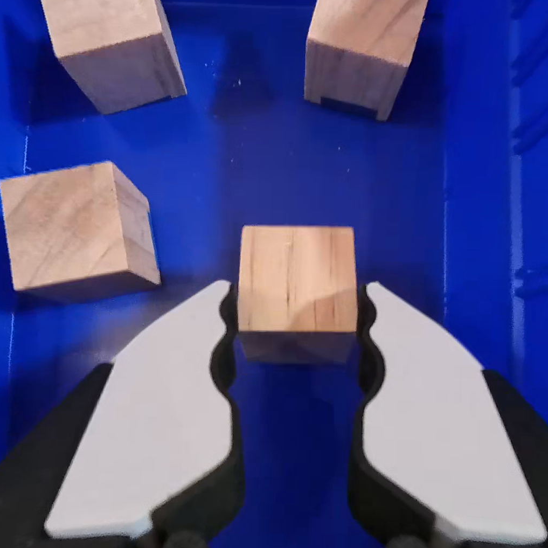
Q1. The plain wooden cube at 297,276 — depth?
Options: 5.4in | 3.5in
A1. 5.4in

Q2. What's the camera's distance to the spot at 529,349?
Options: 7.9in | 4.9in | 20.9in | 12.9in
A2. 4.9in

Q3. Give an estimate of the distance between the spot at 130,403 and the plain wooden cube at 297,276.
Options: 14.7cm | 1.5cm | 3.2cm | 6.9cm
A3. 6.9cm

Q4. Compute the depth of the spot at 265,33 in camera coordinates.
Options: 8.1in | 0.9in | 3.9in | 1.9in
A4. 8.1in

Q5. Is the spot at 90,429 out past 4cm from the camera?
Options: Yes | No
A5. Yes

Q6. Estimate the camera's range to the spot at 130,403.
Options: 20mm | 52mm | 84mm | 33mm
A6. 84mm

